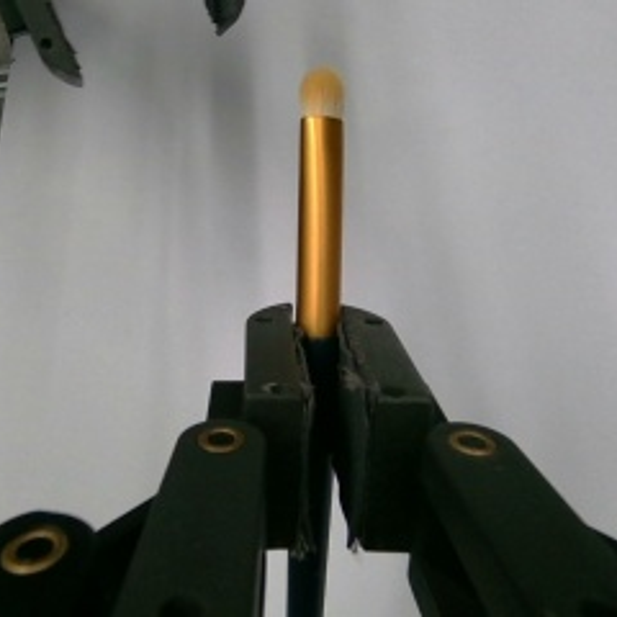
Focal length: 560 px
In the real world, the longest dimension of the gold ferrule is about 0.037 m.
Relative to the camera, the gold ferrule sits at a depth of 0.093 m.
